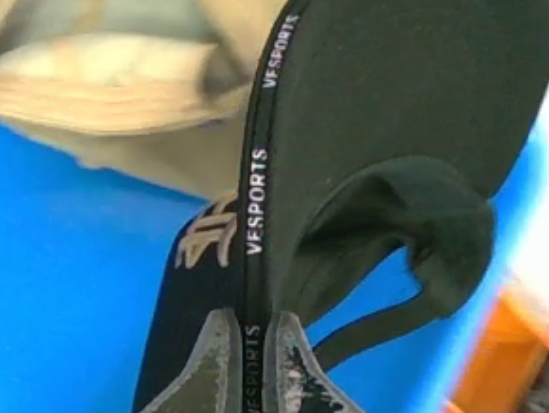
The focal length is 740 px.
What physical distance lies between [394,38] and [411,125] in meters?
0.029

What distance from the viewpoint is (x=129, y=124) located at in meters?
0.341

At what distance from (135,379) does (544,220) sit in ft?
0.894

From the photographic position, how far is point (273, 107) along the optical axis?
146mm

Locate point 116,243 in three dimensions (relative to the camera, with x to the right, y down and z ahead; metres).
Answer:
(-0.088, 0.021, 0.410)

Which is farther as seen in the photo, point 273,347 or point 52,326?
point 52,326

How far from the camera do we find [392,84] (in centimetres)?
19.2

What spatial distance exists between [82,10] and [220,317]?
25.0cm

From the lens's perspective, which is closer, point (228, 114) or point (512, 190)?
point (228, 114)

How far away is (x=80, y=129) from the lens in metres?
0.329

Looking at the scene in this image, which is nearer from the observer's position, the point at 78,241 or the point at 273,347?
the point at 273,347

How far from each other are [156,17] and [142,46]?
0.020 m

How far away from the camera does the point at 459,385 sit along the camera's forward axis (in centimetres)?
49.5

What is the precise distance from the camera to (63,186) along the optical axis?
0.401m

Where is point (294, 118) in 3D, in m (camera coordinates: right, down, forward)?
(0.004, -0.019, 0.159)

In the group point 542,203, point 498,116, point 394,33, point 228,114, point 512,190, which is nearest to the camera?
point 394,33

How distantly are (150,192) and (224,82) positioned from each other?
3.46 inches

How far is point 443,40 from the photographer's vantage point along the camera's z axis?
7.69 inches

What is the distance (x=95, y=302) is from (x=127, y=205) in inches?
2.24

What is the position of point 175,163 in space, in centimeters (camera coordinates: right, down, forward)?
(-5.4, -2.3, 40.0)

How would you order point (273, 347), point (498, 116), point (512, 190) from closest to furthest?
point (273, 347)
point (498, 116)
point (512, 190)

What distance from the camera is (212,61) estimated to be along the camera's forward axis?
1.212ft

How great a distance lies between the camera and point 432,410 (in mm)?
353
